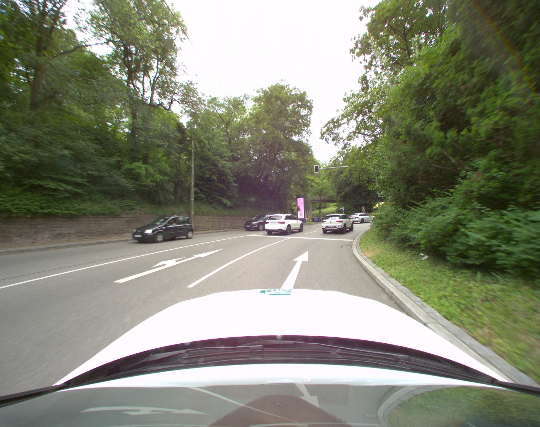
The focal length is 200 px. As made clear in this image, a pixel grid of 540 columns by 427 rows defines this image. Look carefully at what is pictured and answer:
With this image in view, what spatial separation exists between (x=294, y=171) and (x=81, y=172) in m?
21.7

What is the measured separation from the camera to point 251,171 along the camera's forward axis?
24483 mm

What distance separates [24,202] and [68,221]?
2075mm

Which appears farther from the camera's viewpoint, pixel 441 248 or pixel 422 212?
pixel 422 212

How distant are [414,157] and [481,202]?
1908 mm

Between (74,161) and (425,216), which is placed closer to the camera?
(425,216)

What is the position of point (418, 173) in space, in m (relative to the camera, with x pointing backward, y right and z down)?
(-4.94, 3.54, -0.94)

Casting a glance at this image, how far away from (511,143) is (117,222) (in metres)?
18.7

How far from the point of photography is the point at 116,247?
9246 millimetres

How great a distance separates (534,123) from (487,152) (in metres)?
0.61

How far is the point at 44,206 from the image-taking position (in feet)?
35.7

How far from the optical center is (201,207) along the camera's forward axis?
70.9 feet

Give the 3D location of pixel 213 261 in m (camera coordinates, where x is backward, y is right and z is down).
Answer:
(-6.53, -1.94, 1.57)

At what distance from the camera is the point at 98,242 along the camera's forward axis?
405 inches

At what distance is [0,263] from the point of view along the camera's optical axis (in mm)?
5935

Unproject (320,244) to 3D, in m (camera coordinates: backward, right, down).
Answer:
(-10.45, 2.40, 1.66)

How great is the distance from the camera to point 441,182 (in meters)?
4.87

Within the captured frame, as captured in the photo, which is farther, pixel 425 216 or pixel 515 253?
pixel 425 216

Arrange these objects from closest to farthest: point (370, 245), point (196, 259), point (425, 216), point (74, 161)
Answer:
point (425, 216)
point (196, 259)
point (370, 245)
point (74, 161)

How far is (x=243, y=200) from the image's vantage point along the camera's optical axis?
92.3 ft

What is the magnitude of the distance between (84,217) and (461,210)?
1769 cm

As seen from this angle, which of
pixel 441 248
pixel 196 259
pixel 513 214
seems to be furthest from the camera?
pixel 196 259

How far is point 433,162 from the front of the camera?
4.61 metres
